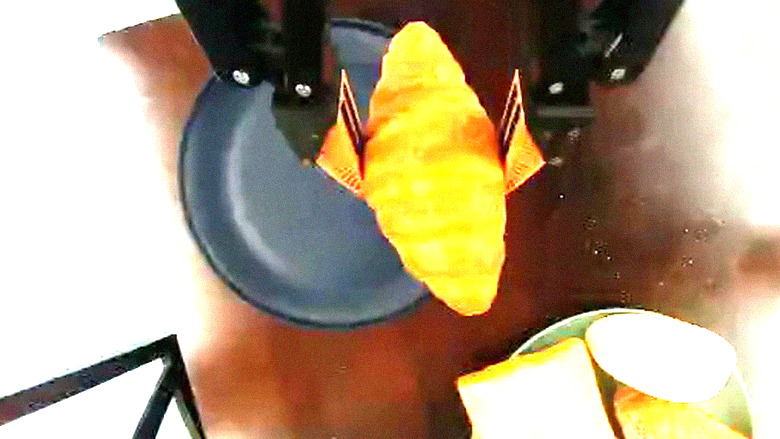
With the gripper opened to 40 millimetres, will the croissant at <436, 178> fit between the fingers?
nope
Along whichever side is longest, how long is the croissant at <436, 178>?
126 millimetres
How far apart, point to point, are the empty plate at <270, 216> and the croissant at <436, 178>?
222 millimetres
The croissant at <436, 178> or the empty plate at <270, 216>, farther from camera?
the empty plate
